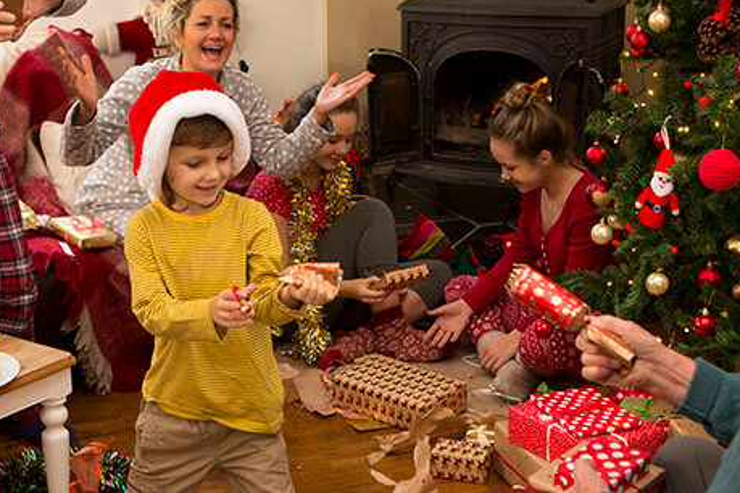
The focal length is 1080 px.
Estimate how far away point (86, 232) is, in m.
3.330
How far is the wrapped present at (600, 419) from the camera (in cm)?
256.6
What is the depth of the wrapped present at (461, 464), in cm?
272.7
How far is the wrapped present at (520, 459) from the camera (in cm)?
268.9
